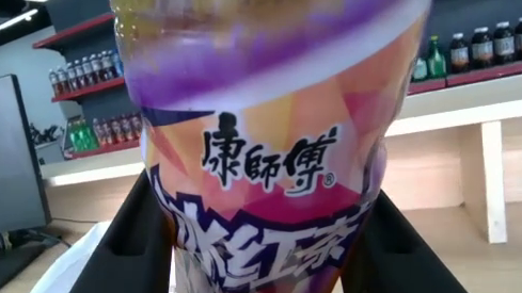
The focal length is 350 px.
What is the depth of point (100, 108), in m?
2.369
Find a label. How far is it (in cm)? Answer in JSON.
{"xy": [505, 45], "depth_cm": 150.8}
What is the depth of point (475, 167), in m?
0.426
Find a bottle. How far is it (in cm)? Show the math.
Location: (459, 46)
Edge pixels: (457, 33), (461, 71)
Size in the image = √((461 − 457)² + (71 − 33)²) = 38 px
Actual size ≈ 17.6 cm
Depth = focal length × actual size / size in the image = 350 × 17.6 / 38 = 162.1 cm
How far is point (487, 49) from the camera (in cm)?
154.2
